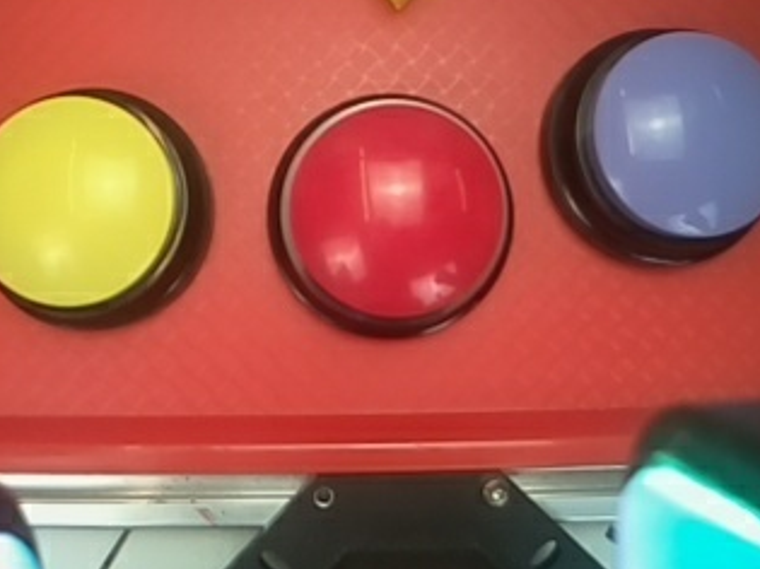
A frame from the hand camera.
Prompt: If a spotlight sweeping sideways lit the red button near column 394, row 213 first and then the lavender button near column 684, row 141, which way was it moving, left or right?
Response: right

Prompt: Copying the photo's arrangement of the red button near column 394, row 213 and the lavender button near column 684, row 141 onto a shelf, which side would the red button near column 394, row 213 occupy, right or left?
Response: left

